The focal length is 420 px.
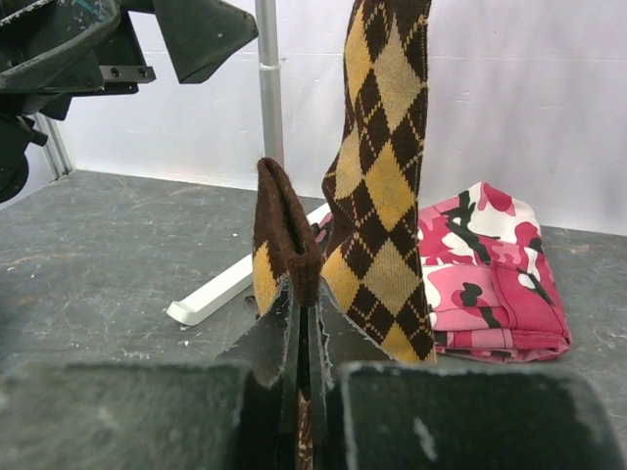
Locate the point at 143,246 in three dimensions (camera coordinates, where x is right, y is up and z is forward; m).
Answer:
(-0.260, -0.017, 0.644)

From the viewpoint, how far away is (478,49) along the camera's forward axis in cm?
58.9

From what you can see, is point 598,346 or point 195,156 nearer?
point 598,346

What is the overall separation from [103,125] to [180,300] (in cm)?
52.5

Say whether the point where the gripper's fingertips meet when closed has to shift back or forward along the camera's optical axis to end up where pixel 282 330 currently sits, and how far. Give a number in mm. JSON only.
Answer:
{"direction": "back", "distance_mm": 56}

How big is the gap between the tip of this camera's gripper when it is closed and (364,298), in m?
0.126

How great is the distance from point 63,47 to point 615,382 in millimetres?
514

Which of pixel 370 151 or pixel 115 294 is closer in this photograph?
pixel 370 151

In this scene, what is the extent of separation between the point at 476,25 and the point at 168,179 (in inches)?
23.76

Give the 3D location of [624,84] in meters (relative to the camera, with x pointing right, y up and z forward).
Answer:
(0.410, 0.198, 0.556)

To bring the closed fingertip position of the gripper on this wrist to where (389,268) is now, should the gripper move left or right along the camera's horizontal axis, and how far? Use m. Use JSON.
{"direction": "right", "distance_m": 0.048}

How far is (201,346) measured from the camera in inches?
18.35

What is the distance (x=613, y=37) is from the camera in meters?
0.535

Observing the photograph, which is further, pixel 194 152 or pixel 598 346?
pixel 194 152

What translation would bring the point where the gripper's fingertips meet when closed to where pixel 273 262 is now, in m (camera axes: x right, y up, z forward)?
(-0.012, 0.007, 0.006)

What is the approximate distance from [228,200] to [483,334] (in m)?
0.497

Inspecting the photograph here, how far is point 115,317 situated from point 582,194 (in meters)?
0.681

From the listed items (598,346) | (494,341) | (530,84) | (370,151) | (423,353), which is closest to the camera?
(370,151)

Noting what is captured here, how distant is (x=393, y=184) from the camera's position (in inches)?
8.80

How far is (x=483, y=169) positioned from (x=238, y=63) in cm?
43.7

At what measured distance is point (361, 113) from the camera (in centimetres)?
22.2

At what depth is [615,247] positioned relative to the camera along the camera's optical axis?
0.597 m

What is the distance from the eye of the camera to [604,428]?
0.031 meters

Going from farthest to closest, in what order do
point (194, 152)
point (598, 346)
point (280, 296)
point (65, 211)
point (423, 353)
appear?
point (194, 152)
point (65, 211)
point (598, 346)
point (423, 353)
point (280, 296)

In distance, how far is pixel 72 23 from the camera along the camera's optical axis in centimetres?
18.7

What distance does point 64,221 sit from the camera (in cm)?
71.6

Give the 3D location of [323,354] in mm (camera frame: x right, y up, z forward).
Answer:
(2, -23, 81)
